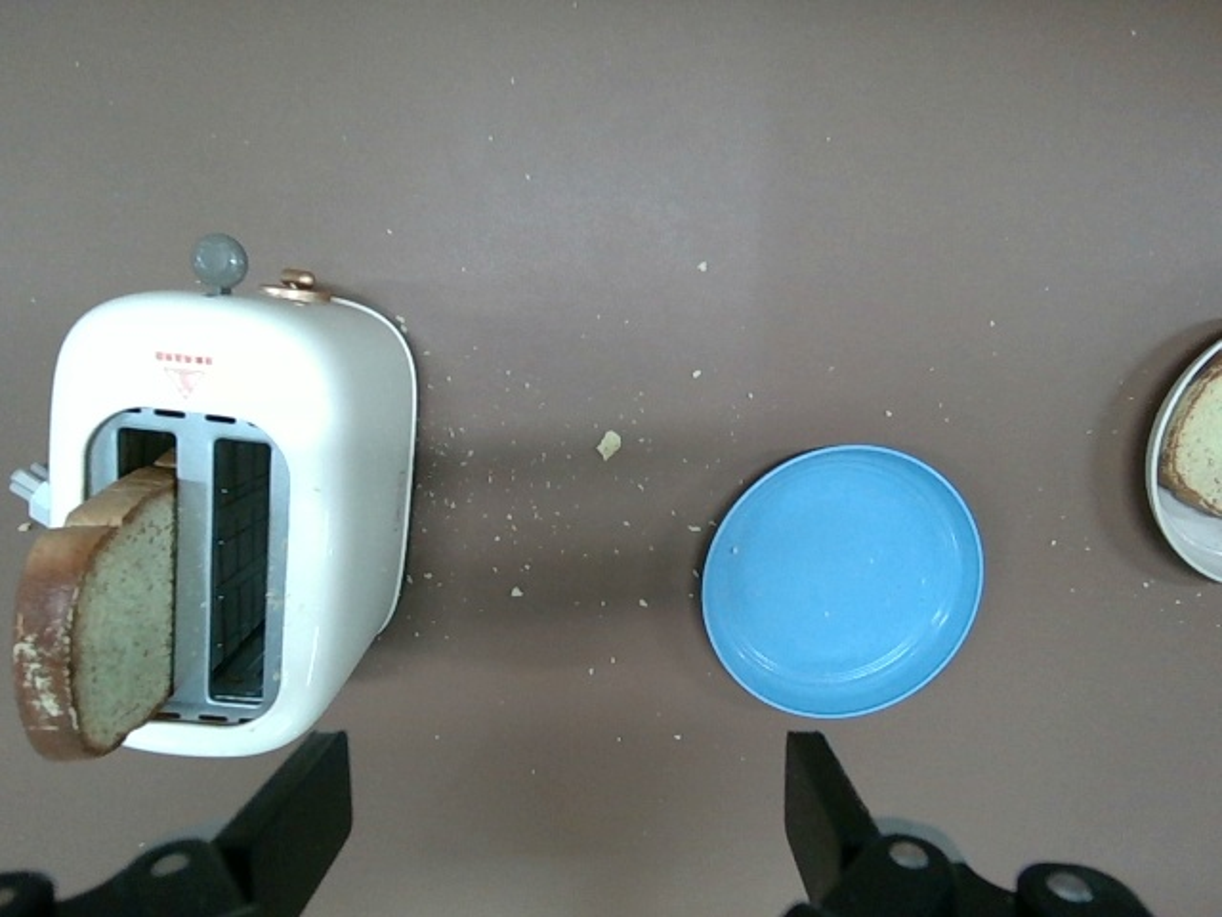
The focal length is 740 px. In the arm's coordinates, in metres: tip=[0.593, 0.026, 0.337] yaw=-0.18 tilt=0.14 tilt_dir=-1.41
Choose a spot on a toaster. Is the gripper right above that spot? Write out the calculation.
Toaster: at (277, 390)
Going straight down, the gripper lands at: (575, 446)
Error right in the image ≈ -0.128 m
Error up in the image ≈ 0.061 m
Image right, in the arm's axes = (cos(yaw), sin(yaw)) = (cos(-0.18), sin(-0.18)) = (0.984, -0.179)
Image up, in the arm's axes = (-sin(yaw), cos(yaw)) = (0.179, 0.984)
Move = error right · image right + error up · image up = -0.128 · (0.984, -0.179) + 0.061 · (0.179, 0.984) = (-0.115, 0.083) m
Goal = tip + move = (0.593, 0.026) + (-0.115, 0.083) = (0.478, 0.109) m
Distance to move = √((-0.115)² + 0.083²) = 0.142 m
Lined up (within 0.02 m)? 0.142 ≥ 0.02, so no
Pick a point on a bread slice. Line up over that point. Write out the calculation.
Bread slice: at (96, 593)
Going straight down, the gripper lands at: (575, 446)
Error right in the image ≈ -0.182 m
Error up in the image ≈ -0.008 m
Image right, in the arm's axes = (cos(yaw), sin(yaw)) = (cos(-0.18), sin(-0.18)) = (0.984, -0.179)
Image up, in the arm's axes = (-sin(yaw), cos(yaw)) = (0.179, 0.984)
Move = error right · image right + error up · image up = -0.182 · (0.984, -0.179) + (-0.008) · (0.179, 0.984) = (-0.181, 0.025) m
Goal = tip + move = (0.593, 0.026) + (-0.181, 0.025) = (0.412, 0.051) m
Distance to move = √((-0.181)² + 0.025²) = 0.183 m
Already lined up (within 0.02 m)? 0.183 ≥ 0.02, so no
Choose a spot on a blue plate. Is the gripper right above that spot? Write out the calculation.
Blue plate: at (846, 564)
Going straight down, the gripper lands at: (575, 446)
Error right in the image ≈ 0.191 m
Error up in the image ≈ -0.092 m
Image right, in the arm's axes = (cos(yaw), sin(yaw)) = (cos(-0.18), sin(-0.18)) = (0.984, -0.179)
Image up, in the arm's axes = (-sin(yaw), cos(yaw)) = (0.179, 0.984)
Move = error right · image right + error up · image up = 0.191 · (0.984, -0.179) + (-0.092) · (0.179, 0.984) = (0.171, -0.125) m
Goal = tip + move = (0.593, 0.026) + (0.171, -0.125) = (0.764, -0.099) m
Distance to move = √(0.171² + (-0.125)²) = 0.212 m
Lined up (within 0.02 m)? 0.212 ≥ 0.02, so no
